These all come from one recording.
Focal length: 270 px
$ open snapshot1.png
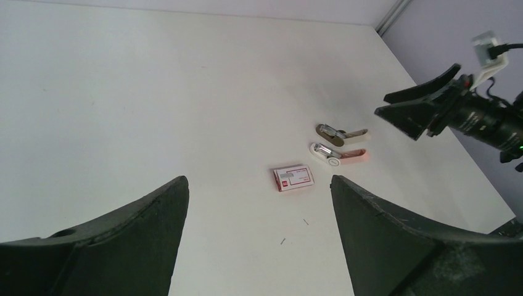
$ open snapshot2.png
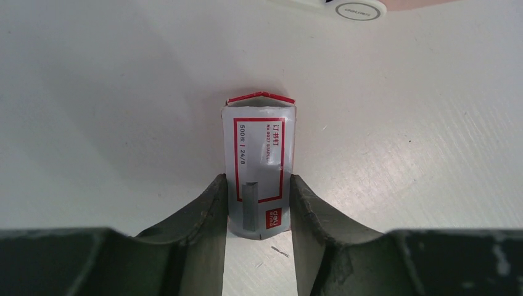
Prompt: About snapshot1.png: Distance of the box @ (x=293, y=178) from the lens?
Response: 47.6 cm

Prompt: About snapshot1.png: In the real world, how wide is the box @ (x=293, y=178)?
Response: 4.2 cm

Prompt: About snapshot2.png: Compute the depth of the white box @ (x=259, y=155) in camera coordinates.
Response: 12.9 cm

